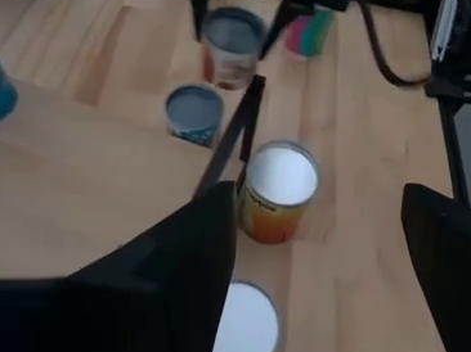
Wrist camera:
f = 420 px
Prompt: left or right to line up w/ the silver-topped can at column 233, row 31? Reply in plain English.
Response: From what I can see, left.

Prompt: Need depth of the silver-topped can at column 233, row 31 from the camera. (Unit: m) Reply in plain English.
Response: The depth is 0.401 m.

